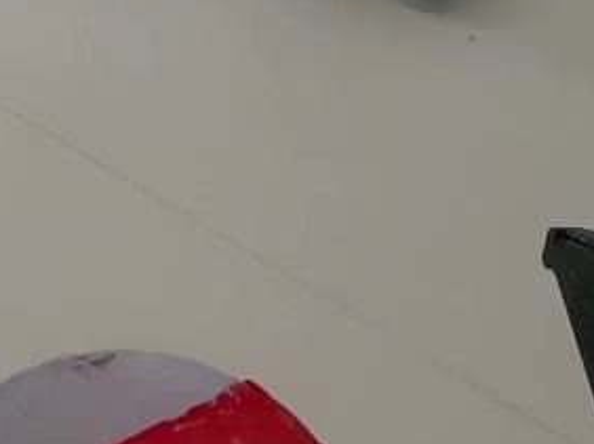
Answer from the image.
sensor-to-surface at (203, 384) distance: 73mm
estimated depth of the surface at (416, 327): 340mm
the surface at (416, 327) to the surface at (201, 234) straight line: 99mm
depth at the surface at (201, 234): 366mm
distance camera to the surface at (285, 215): 381mm
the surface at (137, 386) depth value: 72mm
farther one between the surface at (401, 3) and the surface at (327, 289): the surface at (401, 3)
